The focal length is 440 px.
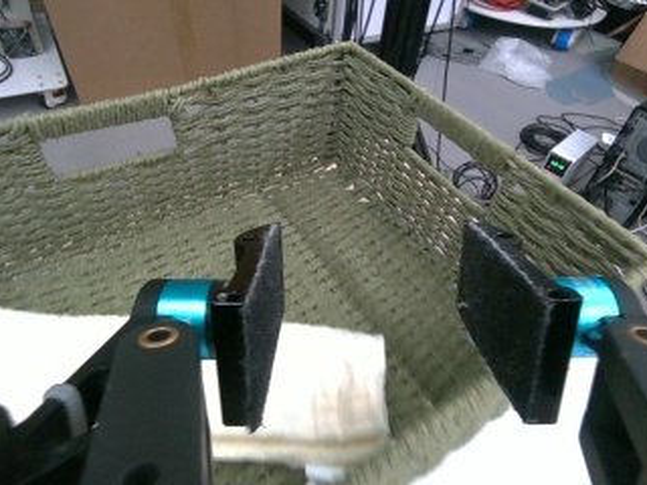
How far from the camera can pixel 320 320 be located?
29.8cm

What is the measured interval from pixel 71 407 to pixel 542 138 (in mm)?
1885

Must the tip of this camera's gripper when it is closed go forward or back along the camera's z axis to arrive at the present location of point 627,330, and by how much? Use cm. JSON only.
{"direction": "back", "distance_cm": 4.4}

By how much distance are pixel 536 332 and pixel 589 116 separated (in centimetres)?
215.5

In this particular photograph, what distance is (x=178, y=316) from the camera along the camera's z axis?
7.6 centimetres

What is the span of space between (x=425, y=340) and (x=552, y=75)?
2.226 metres

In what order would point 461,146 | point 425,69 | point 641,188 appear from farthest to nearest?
point 425,69, point 641,188, point 461,146

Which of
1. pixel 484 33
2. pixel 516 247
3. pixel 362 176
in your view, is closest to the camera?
pixel 516 247

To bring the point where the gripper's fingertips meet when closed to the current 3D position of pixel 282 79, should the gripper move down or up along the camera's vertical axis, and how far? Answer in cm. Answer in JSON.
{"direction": "up", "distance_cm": 12.6}

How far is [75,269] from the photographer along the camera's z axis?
0.313 meters

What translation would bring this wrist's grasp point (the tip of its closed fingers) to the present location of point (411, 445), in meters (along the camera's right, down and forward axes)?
(0.019, 0.060, 0.030)

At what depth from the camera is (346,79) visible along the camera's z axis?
35.4 cm

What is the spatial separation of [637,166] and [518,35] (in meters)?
1.428

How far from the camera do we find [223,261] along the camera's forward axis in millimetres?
327

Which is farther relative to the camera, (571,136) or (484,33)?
(484,33)

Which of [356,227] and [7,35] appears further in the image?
[7,35]

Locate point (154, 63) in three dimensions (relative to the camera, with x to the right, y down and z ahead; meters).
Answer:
(-0.600, -0.636, 1.559)

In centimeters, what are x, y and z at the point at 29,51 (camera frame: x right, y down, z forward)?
(-113.7, -73.9, 169.3)

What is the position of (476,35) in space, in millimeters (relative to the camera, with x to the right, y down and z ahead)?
(807, -1096, 2304)

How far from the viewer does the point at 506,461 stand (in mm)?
251

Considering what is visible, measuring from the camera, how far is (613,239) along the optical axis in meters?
0.217

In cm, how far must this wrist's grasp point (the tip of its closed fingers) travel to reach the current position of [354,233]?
24.3

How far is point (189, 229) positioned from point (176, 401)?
1.011ft

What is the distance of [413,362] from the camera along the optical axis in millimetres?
283

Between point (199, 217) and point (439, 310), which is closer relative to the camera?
point (439, 310)

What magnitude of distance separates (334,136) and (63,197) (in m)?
0.220

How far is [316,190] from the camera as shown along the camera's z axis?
386mm
